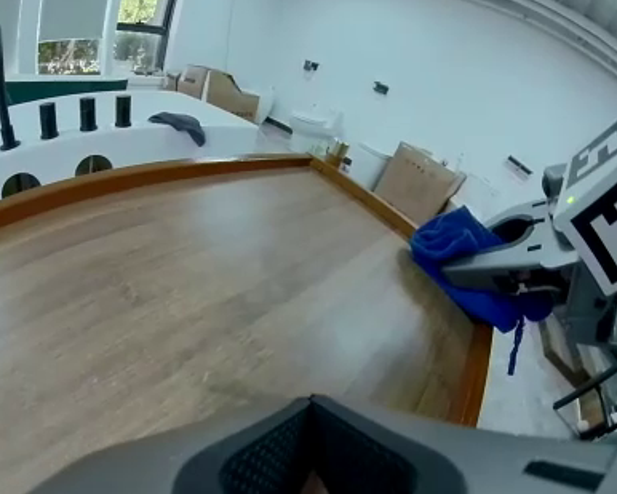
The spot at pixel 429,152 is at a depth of 2408 mm.
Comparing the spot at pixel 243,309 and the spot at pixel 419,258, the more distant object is the spot at pixel 419,258.
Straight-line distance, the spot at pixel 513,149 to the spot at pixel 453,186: 1013 mm.
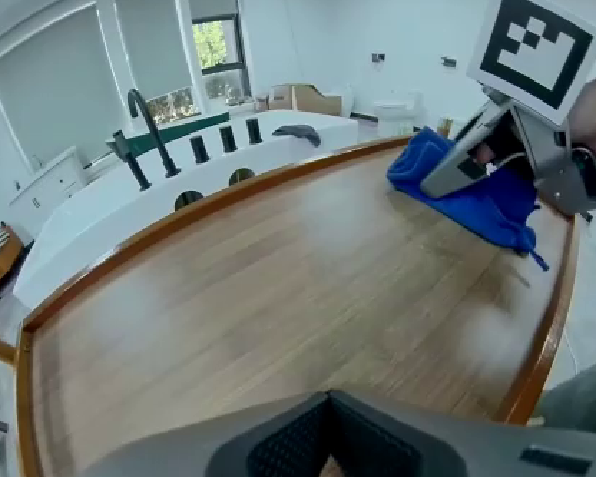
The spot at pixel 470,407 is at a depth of 73 mm.
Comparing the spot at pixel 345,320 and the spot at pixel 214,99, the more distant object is the spot at pixel 214,99.
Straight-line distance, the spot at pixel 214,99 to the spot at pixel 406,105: 2881 mm.
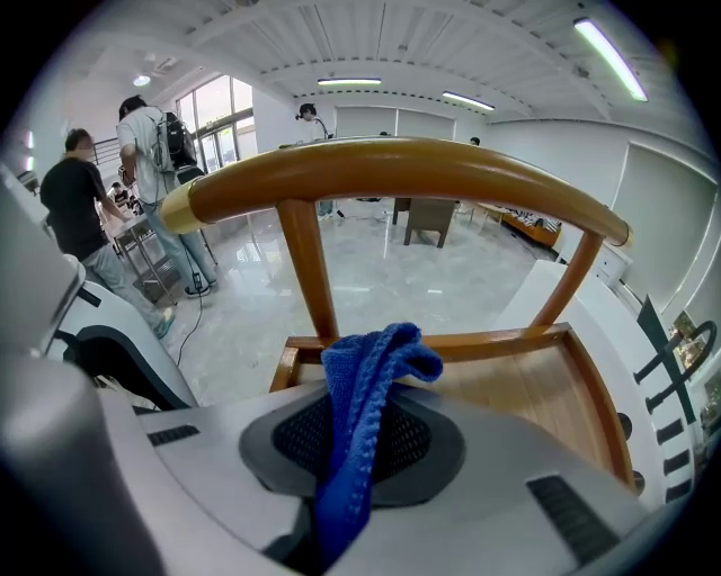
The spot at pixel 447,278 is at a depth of 1361 mm.
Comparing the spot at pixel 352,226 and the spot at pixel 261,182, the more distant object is the spot at pixel 352,226.
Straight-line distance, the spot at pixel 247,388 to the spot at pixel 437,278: 1512 mm.
